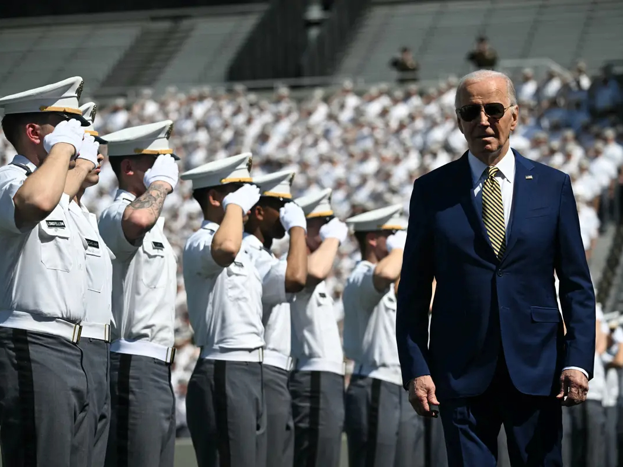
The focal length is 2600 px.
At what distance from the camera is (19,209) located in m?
9.12

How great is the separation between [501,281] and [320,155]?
35116 millimetres

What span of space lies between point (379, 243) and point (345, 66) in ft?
150

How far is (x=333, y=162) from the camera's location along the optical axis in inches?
1699

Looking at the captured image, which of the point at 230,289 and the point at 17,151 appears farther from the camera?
the point at 230,289

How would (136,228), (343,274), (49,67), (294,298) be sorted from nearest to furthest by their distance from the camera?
(136,228)
(294,298)
(343,274)
(49,67)

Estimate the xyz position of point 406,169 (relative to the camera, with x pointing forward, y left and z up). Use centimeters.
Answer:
(4202, -154, 103)

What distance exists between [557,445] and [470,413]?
31 cm

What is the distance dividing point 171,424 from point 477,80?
338cm

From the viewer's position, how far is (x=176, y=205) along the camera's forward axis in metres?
43.9

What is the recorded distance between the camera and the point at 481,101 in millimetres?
8950

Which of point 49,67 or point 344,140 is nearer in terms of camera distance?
point 344,140

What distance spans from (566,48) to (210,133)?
12.5m

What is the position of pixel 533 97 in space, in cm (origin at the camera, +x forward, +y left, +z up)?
(4392, -375, 229)

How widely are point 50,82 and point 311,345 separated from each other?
49824mm

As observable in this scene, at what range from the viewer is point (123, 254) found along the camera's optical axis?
464 inches

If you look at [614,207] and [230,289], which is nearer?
[230,289]

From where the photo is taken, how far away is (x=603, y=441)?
81.8 feet

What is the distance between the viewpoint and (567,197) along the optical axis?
898 cm

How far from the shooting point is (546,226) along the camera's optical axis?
8.82 m

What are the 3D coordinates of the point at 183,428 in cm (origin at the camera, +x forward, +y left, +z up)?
(2915, 144, -219)

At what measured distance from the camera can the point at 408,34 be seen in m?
65.6

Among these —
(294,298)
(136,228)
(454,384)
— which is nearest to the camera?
(454,384)
